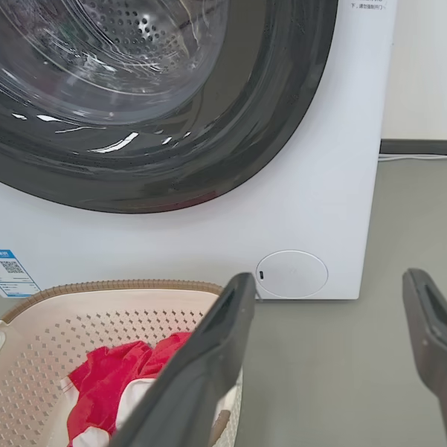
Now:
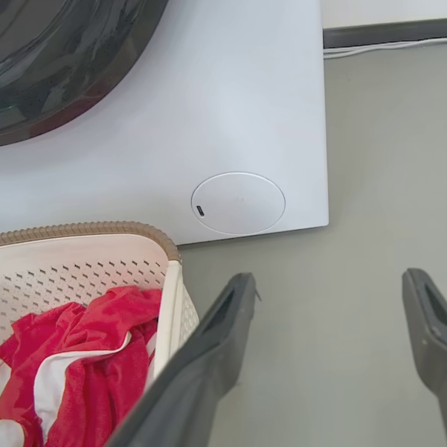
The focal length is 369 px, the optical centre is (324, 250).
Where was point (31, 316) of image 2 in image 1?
[104, 348]
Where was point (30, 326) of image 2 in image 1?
[102, 356]
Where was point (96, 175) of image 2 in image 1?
[182, 242]
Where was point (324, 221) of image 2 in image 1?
[355, 295]
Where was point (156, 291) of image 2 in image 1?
hidden
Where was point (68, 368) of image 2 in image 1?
[146, 391]
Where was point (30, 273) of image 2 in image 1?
[117, 313]
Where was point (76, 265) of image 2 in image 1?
[154, 311]
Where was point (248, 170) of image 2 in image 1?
[298, 251]
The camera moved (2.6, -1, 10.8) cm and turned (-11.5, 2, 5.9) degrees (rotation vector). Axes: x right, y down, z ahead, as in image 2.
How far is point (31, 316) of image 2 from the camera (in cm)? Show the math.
Same point in image 1: (104, 348)
Lens distortion: too large to triangulate
Estimated depth ≈ 43.7 cm
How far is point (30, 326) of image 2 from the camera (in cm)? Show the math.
Same point in image 1: (102, 356)
Lens distortion: too large to triangulate
Estimated depth ≈ 44.0 cm
